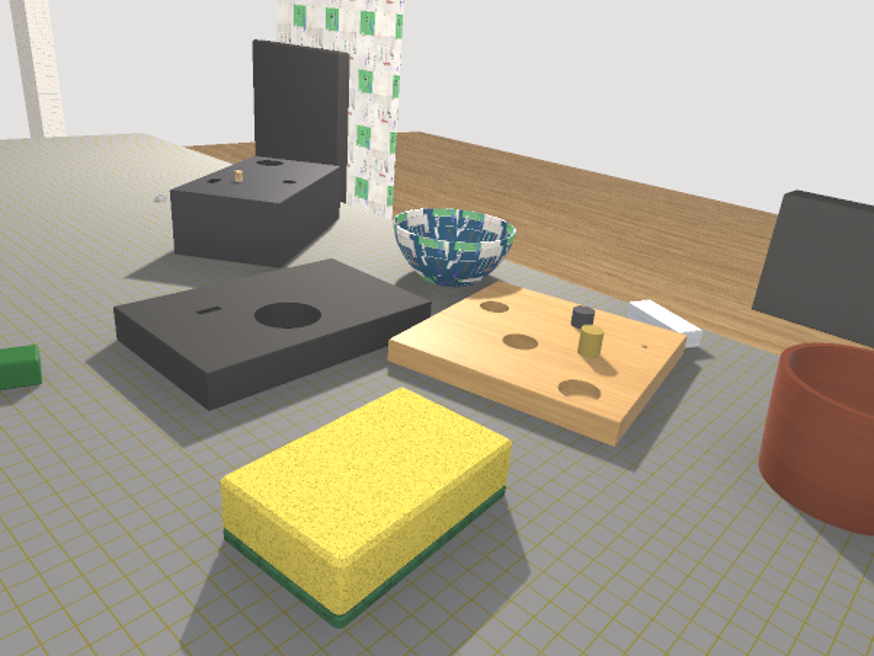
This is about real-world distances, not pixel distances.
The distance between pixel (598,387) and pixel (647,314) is 0.15 meters.
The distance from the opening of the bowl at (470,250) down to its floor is 0.04 meters.
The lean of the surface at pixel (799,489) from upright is 6°.
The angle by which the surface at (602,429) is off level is 90°.
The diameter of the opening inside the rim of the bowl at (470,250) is 0.11 meters.
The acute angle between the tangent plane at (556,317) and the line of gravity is 90°.
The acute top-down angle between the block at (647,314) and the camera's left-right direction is 67°.
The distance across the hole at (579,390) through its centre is 0.03 meters.
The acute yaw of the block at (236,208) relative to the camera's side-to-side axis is 81°.
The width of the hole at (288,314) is 0.04 meters.
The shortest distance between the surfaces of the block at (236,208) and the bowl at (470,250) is 0.09 meters.
